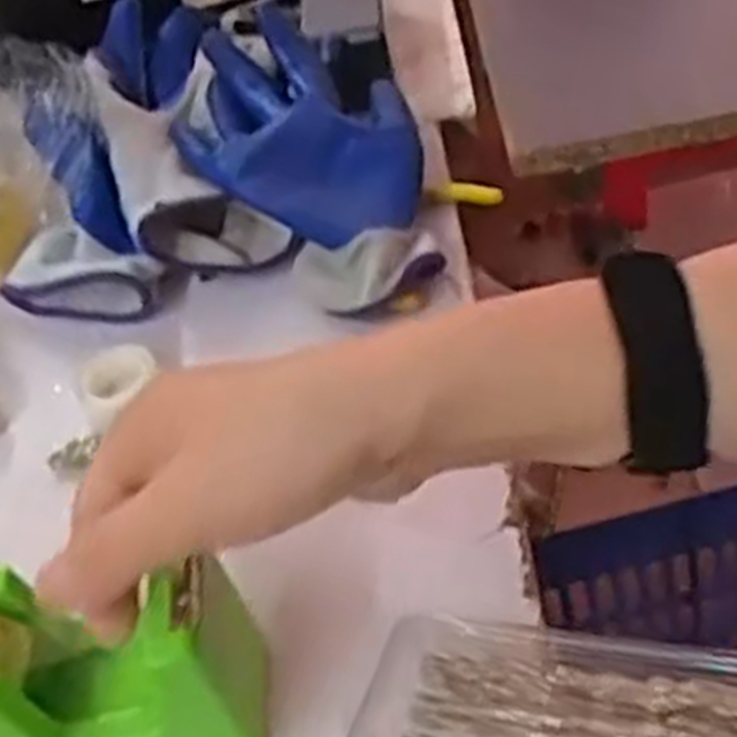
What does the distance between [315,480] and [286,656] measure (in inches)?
4.45

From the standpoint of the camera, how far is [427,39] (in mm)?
757

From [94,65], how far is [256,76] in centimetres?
8.2

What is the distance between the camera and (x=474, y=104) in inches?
26.82

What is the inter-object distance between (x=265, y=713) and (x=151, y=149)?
0.303m

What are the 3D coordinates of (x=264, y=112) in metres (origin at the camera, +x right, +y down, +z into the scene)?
(-0.054, -0.133, 0.628)

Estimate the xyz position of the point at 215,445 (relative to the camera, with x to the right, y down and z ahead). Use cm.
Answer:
(-4.3, 2.1, 37.0)

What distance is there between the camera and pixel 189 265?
1.944 ft

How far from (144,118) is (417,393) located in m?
0.338

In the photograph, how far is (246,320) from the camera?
583 mm

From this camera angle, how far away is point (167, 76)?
0.687 metres

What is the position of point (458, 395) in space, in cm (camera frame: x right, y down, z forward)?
(2.6, 0.7, 35.7)

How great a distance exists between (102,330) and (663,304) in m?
0.331

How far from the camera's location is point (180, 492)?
0.373 m

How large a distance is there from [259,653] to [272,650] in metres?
0.018

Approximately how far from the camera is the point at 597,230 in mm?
1582

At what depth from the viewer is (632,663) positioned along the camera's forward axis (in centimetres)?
37.8

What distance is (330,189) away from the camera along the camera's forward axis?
0.575 meters
